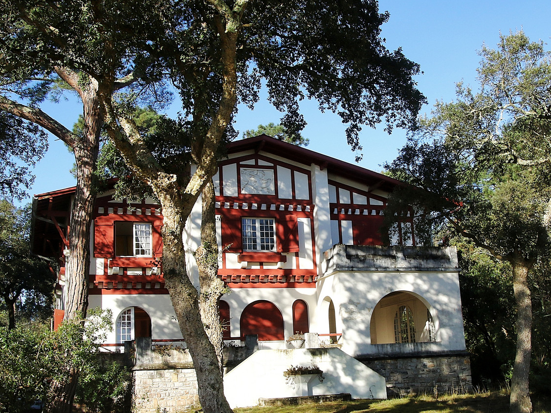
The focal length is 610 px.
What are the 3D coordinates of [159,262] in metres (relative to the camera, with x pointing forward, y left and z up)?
(21.79, 4.08, -1.98)

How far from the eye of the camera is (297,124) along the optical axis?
16.0 meters

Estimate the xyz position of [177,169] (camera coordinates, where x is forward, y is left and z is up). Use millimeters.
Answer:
(15692, 2488, 934)

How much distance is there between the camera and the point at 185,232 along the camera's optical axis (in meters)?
23.8

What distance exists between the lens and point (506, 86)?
23.7m

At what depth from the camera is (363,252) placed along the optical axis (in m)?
21.8

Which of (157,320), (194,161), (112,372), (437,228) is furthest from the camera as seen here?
(157,320)

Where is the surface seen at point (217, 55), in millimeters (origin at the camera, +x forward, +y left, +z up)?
(13149, 1239, 3230)

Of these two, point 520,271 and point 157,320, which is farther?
point 157,320

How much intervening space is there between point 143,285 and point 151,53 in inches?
491

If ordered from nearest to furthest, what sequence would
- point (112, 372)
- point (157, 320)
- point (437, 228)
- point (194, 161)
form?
point (194, 161) < point (112, 372) < point (437, 228) < point (157, 320)

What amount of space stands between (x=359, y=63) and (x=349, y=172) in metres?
11.7

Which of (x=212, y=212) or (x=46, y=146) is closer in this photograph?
(x=212, y=212)

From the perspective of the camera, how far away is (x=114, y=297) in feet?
76.0

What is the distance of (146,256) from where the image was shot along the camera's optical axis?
23677 millimetres

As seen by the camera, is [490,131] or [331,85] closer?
[331,85]

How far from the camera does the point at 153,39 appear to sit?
496 inches

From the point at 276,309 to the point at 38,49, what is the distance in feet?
49.9

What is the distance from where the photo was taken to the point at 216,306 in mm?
13092

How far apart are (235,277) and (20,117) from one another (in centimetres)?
974

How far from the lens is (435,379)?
20.4m

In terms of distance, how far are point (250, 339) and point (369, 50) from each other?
10.2 metres

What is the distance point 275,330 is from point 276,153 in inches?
285
